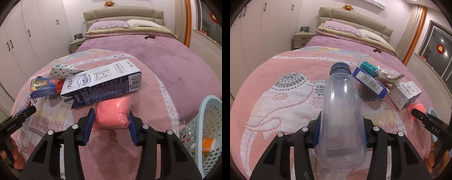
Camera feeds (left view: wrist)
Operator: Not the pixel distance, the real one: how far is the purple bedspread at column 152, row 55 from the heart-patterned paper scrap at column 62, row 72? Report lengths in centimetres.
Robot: 68.9
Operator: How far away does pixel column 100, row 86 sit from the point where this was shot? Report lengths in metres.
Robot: 0.123
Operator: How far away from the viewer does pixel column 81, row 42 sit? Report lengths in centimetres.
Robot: 162.7
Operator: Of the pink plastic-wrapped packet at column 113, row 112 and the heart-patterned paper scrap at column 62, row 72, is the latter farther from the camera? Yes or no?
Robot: Yes
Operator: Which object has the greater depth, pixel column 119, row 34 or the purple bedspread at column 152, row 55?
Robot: pixel column 119, row 34
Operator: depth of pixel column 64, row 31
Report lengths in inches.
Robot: 55.7
